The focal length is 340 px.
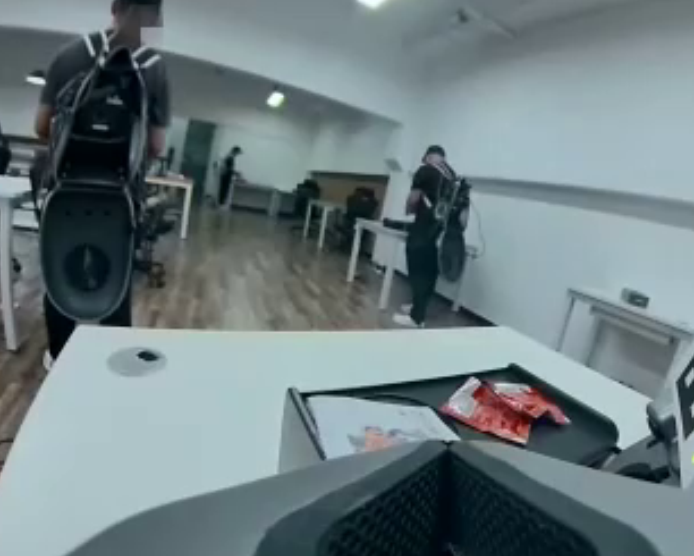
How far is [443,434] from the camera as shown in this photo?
0.215 meters

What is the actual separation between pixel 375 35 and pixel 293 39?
3.279ft

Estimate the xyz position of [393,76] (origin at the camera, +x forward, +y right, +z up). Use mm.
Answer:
(3986, 483, 2568)

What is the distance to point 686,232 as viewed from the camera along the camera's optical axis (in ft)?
4.692

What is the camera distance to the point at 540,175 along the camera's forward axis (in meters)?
2.471

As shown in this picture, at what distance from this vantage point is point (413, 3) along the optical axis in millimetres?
2998

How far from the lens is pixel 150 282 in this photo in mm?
2681

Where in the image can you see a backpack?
(100, 189)

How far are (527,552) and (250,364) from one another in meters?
0.397

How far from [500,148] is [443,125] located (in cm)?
101.9

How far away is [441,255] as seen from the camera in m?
2.827

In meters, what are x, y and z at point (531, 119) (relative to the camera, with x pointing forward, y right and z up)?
(2.552, 1.560, 1.432)

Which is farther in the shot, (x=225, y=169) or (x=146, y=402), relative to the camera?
(x=225, y=169)

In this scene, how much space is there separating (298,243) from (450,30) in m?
3.551

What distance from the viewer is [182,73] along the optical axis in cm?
458.6

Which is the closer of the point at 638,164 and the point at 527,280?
the point at 638,164

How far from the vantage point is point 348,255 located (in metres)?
5.193

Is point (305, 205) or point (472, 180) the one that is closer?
point (472, 180)
